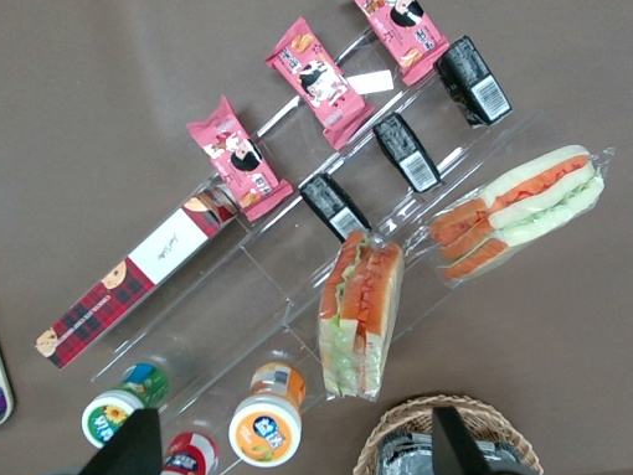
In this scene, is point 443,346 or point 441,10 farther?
point 443,346

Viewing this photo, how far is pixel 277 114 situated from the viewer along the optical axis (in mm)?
554

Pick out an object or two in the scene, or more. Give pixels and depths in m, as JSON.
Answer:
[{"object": "sandwich", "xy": [525, 210], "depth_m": 0.320}]

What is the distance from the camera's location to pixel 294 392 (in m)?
0.404

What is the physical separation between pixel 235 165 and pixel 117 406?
0.257 meters

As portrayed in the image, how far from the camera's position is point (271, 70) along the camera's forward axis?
0.547 meters

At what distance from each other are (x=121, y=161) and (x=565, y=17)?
0.530 metres

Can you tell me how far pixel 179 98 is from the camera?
22.02 inches

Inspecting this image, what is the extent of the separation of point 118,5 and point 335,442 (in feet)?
1.924

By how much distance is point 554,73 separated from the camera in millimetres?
526

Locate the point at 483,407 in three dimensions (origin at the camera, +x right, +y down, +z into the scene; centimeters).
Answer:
(19.9, 20.2, 55.6)

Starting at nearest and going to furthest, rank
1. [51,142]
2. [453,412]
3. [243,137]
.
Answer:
[453,412], [243,137], [51,142]

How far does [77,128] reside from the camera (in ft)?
1.879

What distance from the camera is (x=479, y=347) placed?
57.9 centimetres

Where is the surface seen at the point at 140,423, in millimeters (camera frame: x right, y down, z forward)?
(-48, 51, 131)

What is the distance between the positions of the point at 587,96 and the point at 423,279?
0.276 m

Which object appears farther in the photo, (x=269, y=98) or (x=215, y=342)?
(x=215, y=342)

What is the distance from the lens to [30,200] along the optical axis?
0.590 meters
